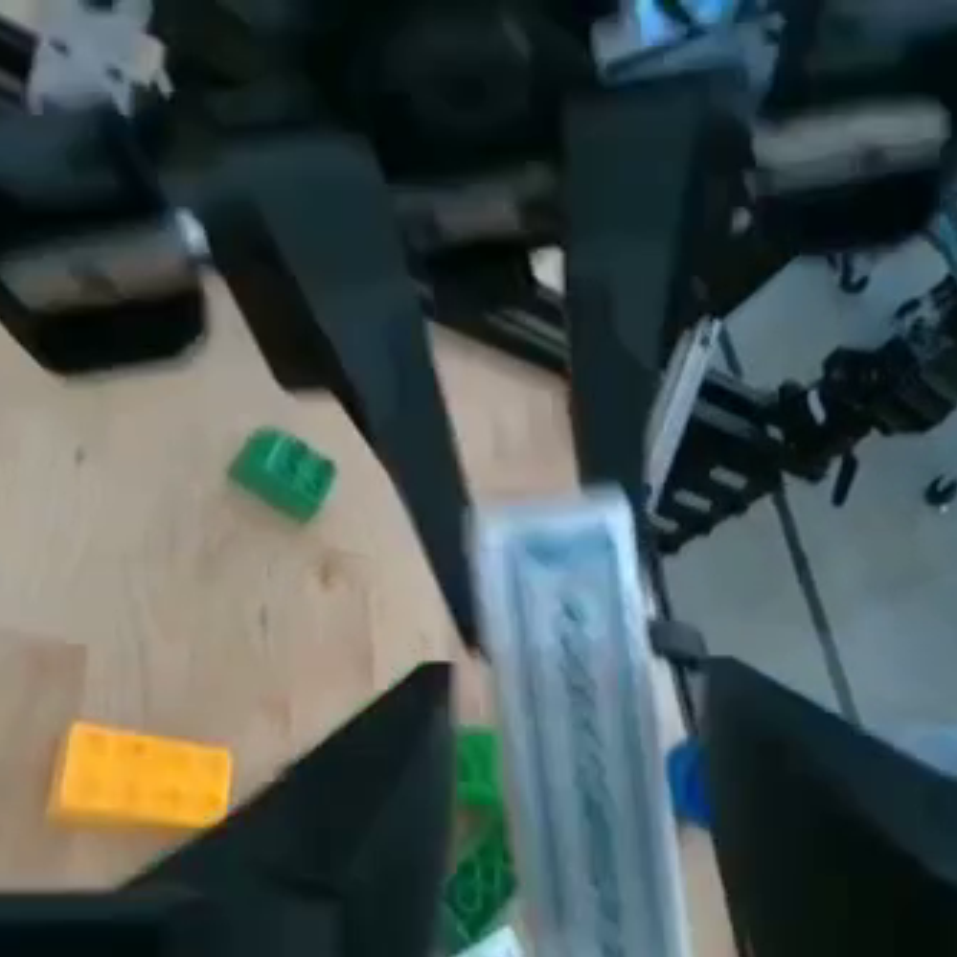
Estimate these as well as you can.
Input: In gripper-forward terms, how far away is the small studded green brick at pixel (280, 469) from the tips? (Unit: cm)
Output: 36.1 centimeters.
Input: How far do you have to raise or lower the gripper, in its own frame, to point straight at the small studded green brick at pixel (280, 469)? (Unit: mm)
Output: 80 millimeters down.
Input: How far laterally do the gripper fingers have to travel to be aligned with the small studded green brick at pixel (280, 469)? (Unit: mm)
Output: 117 millimeters to the left.
